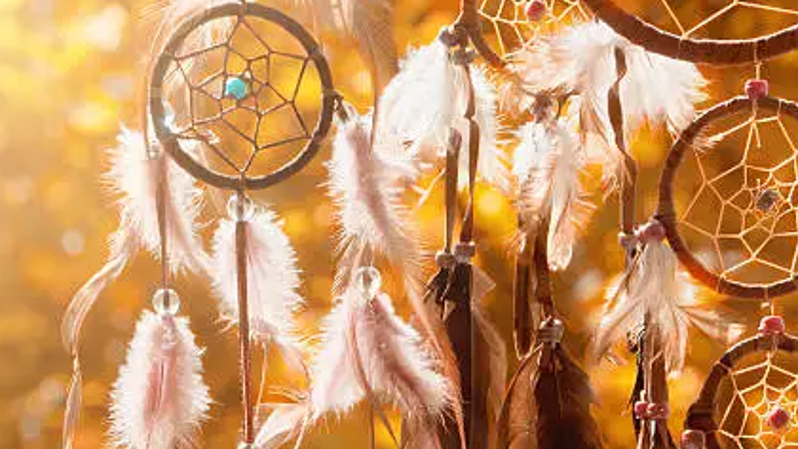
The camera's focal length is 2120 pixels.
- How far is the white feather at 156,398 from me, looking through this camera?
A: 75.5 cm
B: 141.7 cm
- A
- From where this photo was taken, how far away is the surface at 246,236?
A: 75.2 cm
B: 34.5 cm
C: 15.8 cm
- A
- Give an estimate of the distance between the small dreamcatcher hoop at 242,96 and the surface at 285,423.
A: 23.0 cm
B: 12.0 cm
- B
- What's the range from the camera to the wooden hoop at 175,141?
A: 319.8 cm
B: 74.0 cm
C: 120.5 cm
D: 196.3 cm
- B
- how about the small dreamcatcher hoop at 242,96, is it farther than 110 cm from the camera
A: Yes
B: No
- B
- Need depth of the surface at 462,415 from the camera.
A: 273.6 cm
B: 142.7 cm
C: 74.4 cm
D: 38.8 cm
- C
